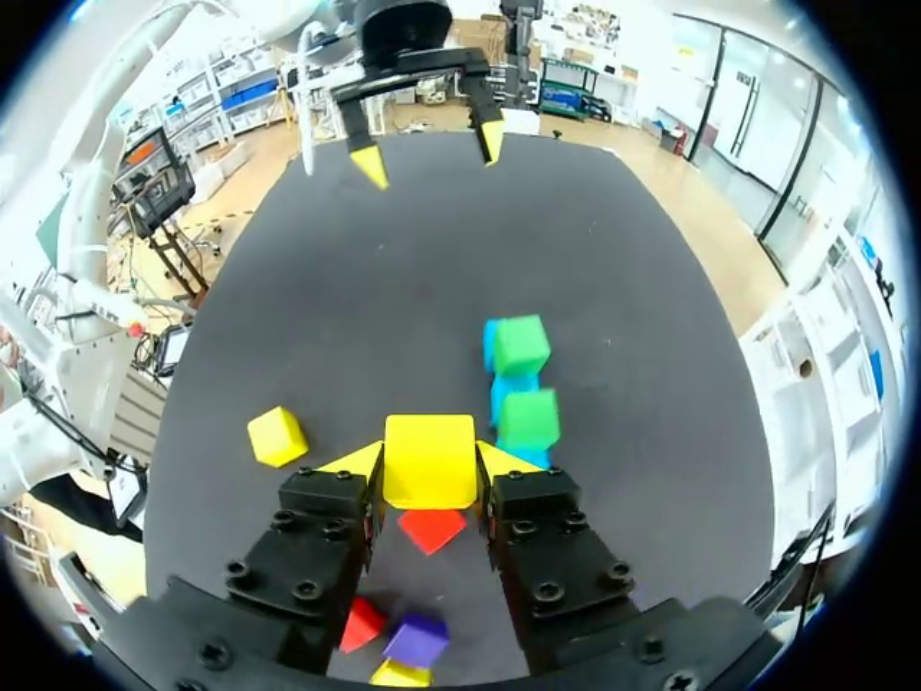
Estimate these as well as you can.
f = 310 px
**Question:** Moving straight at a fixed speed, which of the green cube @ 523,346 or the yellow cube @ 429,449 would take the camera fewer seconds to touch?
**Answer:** The yellow cube

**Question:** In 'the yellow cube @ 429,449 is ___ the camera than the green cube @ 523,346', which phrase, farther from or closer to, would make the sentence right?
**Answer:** Closer to

